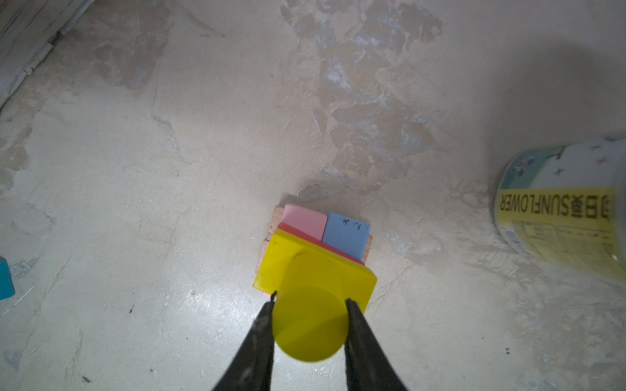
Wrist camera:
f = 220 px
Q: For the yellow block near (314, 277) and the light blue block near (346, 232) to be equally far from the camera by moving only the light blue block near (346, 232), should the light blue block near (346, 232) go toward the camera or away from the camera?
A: toward the camera
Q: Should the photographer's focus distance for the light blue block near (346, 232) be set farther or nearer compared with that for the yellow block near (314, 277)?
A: farther
